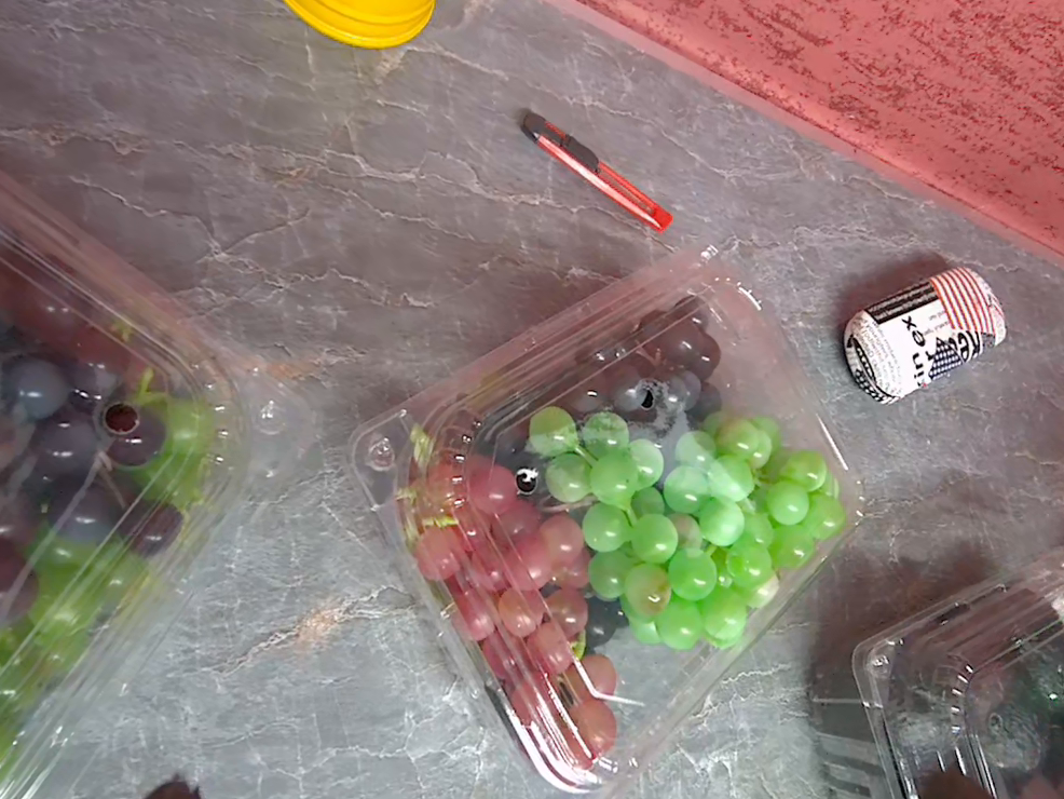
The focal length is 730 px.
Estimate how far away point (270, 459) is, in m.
0.297
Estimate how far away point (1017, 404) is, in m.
0.570
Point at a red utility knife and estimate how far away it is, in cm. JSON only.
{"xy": [544, 133], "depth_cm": 39.9}
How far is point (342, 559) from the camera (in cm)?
30.1
